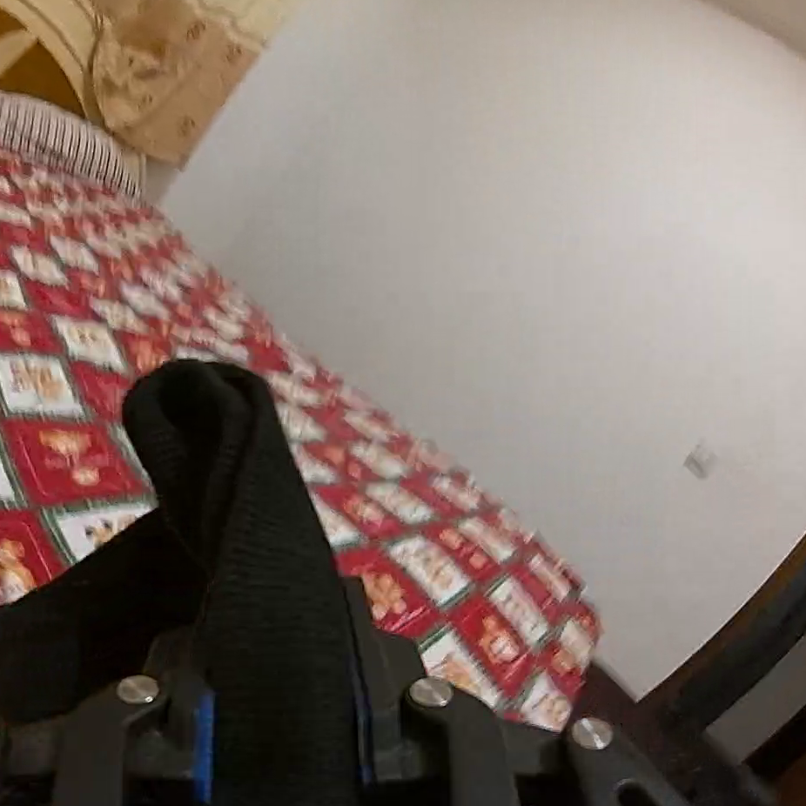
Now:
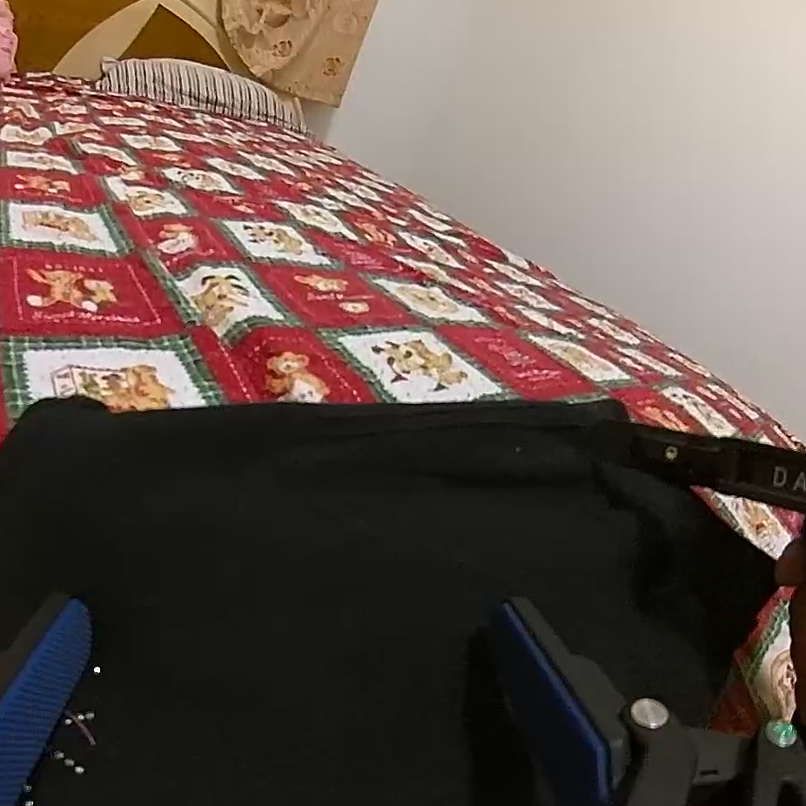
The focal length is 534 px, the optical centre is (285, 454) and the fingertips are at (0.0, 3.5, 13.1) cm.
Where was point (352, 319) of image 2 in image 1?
[77, 493]
